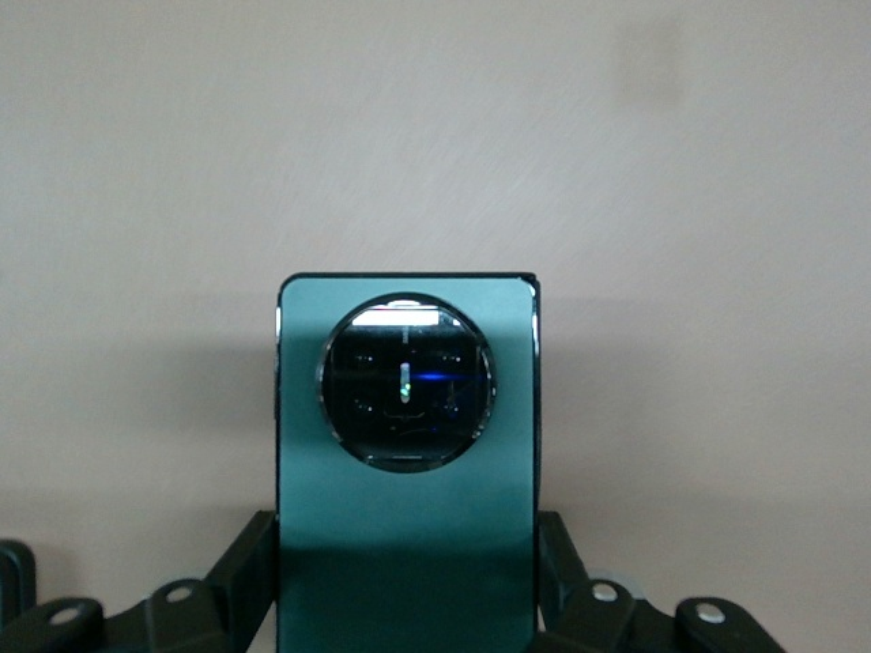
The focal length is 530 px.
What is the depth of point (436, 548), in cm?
13.3
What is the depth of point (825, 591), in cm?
19.7
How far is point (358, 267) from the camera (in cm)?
18.2
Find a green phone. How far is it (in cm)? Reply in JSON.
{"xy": [406, 373], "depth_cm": 13.0}
